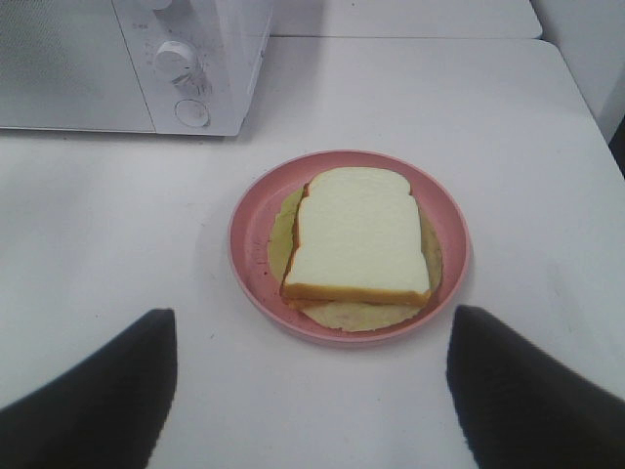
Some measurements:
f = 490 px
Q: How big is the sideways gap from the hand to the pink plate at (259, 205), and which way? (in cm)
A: 4.4 cm left
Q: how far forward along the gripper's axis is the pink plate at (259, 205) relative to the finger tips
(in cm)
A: 34.1 cm
